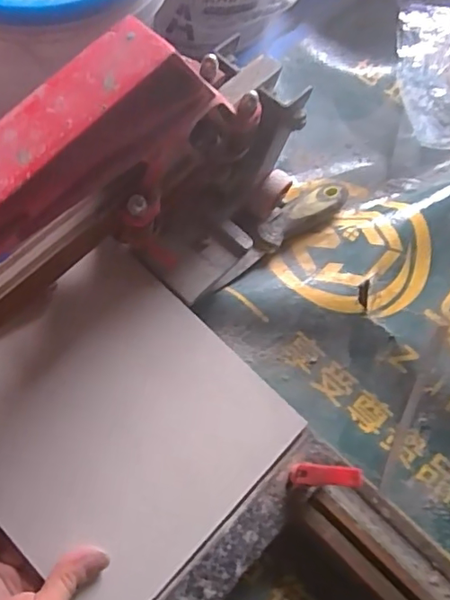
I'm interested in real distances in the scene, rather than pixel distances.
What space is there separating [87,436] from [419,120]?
0.500m

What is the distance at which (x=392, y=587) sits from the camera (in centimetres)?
41.0

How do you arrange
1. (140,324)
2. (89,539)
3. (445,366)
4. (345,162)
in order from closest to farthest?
(89,539) < (140,324) < (445,366) < (345,162)

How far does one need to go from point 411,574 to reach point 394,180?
380 mm

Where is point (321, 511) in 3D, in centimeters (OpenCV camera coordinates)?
(6.7, 16.4, 42.0)

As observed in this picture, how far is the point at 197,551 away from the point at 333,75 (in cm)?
54.2

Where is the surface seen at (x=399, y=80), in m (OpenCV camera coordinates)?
(0.186, -0.251, 0.635)

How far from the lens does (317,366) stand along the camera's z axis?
505mm

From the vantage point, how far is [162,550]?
36.9 cm

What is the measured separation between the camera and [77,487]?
14.79 inches

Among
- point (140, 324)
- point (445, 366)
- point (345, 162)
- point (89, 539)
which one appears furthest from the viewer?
point (345, 162)

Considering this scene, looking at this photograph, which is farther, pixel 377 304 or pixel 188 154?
pixel 377 304

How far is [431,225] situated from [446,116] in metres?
0.152

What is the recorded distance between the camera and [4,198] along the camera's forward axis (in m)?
0.224

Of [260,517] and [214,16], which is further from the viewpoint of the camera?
[214,16]

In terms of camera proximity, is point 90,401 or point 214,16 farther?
point 214,16

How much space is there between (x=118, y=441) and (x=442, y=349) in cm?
31.2

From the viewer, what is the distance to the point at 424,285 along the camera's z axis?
21.47 inches

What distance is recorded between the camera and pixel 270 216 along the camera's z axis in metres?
0.545

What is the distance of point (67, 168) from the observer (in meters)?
0.249

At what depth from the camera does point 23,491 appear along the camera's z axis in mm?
365

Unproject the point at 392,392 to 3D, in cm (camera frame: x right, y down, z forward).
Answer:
(14.4, 8.4, 50.8)

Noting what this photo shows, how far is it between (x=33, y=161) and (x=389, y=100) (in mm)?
505
